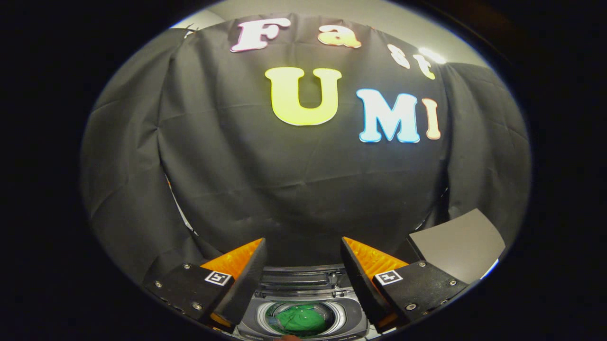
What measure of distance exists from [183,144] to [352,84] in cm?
76.7

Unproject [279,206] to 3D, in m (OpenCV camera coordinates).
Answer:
(-0.125, 0.152, 0.671)

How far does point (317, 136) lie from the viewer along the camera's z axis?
0.631m

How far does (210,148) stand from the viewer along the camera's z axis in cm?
49.9

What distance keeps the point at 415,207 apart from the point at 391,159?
0.475m

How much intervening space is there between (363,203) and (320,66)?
79.7 cm

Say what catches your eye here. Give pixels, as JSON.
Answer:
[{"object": "washing machine", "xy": [303, 303]}, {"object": "flat grey panel", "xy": [458, 244]}]

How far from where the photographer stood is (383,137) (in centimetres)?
66.9

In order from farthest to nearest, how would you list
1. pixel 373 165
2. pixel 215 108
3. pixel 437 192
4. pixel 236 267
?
pixel 437 192 > pixel 373 165 > pixel 215 108 > pixel 236 267

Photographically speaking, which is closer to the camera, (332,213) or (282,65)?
(282,65)

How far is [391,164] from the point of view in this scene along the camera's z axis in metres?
0.713

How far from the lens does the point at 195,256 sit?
18.78 inches

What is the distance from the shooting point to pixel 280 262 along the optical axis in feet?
2.598

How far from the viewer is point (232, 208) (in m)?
0.599

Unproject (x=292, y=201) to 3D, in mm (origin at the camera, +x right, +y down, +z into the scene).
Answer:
(-68, 125, 679)

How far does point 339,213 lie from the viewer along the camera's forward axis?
0.751 m

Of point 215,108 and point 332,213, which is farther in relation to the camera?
point 332,213

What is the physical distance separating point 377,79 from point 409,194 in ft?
2.487
